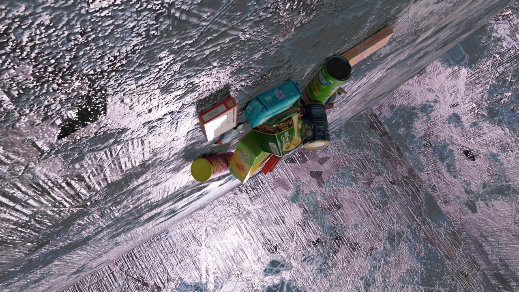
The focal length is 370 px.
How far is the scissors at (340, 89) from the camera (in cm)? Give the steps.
Opposite edges: (352, 73), (325, 105)
Actual size parallel to the image plane ≈ 11.8 cm
Apparent size = √((352 − 325)² + (105 − 73)²) = 42 px
Distance = focal length × actual size / apparent size = 370 × 11.8 / 42 = 104.0 cm
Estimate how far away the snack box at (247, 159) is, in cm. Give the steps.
Opposite edges: (229, 171), (259, 142)
Actual size parallel to the image plane ≈ 12.4 cm
Apparent size = √((259 − 229)² + (171 − 142)²) = 42 px
Distance = focal length × actual size / apparent size = 370 × 12.4 / 42 = 109.2 cm
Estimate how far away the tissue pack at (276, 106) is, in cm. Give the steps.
Opposite edges: (246, 117), (299, 87)
Actual size parallel to the image plane ≈ 14.5 cm
Apparent size = √((299 − 246)² + (117 − 87)²) = 61 px
Distance = focal length × actual size / apparent size = 370 × 14.5 / 61 = 88.0 cm
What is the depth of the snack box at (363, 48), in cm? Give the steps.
Opposite edges: (347, 59), (392, 30)
Actual size parallel to the image plane ≈ 14.3 cm
Apparent size = √((392 − 347)² + (59 − 30)²) = 54 px
Distance = focal length × actual size / apparent size = 370 × 14.3 / 54 = 98.0 cm
